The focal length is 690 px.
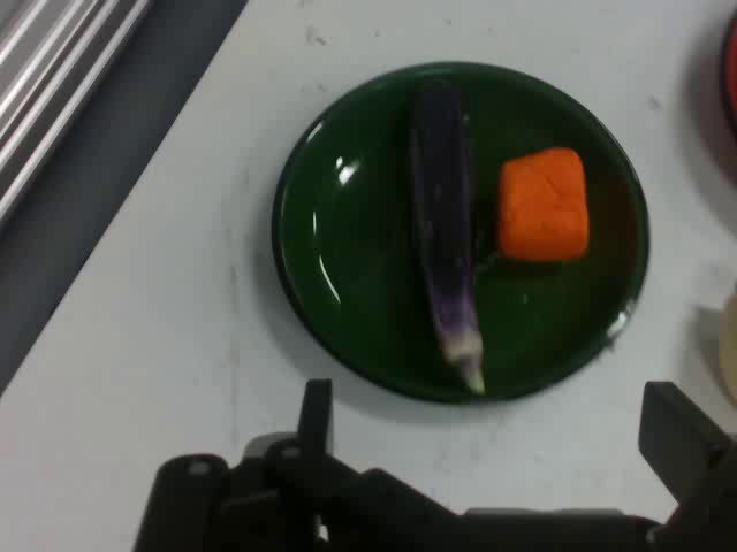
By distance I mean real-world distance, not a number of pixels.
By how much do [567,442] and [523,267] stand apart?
10.6cm

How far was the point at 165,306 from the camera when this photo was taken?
43.0 centimetres

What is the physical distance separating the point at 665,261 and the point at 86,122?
387mm

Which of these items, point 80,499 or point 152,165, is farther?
point 152,165

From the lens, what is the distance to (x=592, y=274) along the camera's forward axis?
0.419m

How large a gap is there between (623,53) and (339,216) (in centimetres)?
23.1

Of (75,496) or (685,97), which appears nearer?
(75,496)

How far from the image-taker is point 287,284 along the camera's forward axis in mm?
405

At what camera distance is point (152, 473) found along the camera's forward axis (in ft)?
1.295

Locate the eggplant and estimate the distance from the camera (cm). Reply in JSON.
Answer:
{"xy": [446, 230], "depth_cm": 39.6}

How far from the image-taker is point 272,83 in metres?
0.486

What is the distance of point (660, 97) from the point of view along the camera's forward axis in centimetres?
47.3

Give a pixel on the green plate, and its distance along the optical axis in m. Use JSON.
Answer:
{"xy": [335, 277], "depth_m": 0.427}

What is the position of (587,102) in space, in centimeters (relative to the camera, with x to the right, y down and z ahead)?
(14.7, -11.7, 47.3)

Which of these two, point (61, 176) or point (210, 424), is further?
point (61, 176)

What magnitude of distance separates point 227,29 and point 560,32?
23.7cm

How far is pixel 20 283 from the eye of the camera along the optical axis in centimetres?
45.0

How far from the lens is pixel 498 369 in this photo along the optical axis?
1.306 ft

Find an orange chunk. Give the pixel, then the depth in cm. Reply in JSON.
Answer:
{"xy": [544, 204], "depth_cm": 39.2}

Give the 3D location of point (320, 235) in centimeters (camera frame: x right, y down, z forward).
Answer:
(-3.1, -2.5, 43.6)
